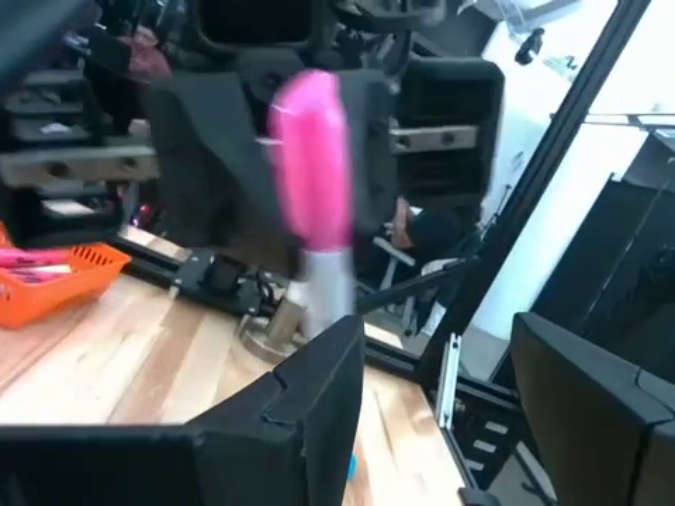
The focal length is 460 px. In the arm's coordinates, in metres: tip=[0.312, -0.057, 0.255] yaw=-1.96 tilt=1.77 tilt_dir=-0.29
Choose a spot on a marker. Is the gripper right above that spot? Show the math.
Marker: pixel (311, 156)
Going straight down, the gripper lands: below the image
Offset right in the image: about -0.044 m
Offset up in the image: about -0.011 m (measured in the arm's xy plane; from this camera angle, the point appears above the landing spot)
Image right, in the arm's axes = (cos(yaw), sin(yaw)) = (cos(-1.96), sin(-1.96)) = (-0.379, -0.925)
Image up, in the arm's axes = (-sin(yaw), cos(yaw)) = (0.925, -0.379)
Move = offset right * image right + offset up * image up = -0.044 * (-0.379, -0.925) + (-0.011) * (0.925, -0.379) = (0.007, 0.045) m
Target = tip + move = (0.312, -0.057) + (0.007, 0.045) = (0.319, -0.012) m
Length of the move = sqrt(0.007^2 + 0.045^2) = 0.046 m
Lined up (within 0.02 m)? 0.046 >= 0.02, so no
